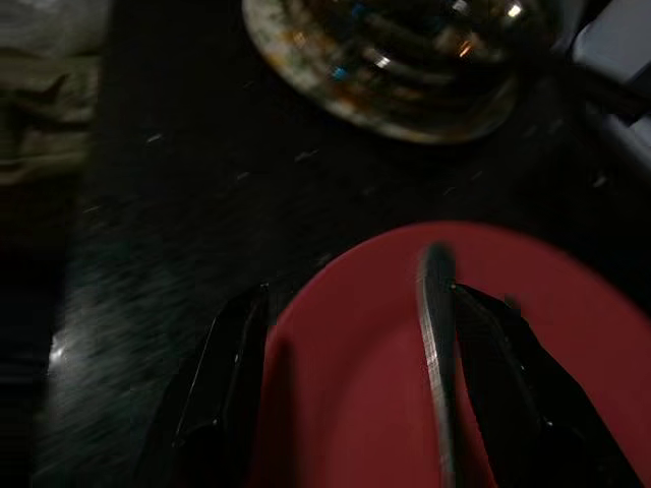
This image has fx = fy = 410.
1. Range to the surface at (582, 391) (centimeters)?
7 cm
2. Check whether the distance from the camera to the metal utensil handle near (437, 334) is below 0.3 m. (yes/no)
Yes
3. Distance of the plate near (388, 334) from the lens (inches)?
6 in
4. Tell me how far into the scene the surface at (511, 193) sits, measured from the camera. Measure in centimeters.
22 cm
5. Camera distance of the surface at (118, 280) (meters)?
0.14 m
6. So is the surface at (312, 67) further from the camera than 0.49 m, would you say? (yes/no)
No
